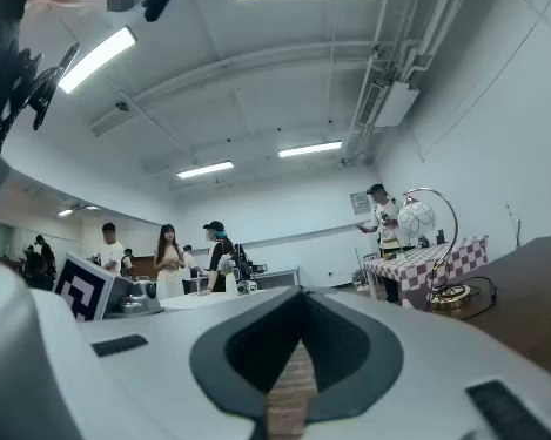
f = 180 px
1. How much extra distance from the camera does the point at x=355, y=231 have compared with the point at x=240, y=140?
57 centimeters
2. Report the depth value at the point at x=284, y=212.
414 centimeters
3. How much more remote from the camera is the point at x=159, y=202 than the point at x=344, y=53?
242 centimeters
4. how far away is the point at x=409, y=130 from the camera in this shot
226 centimeters
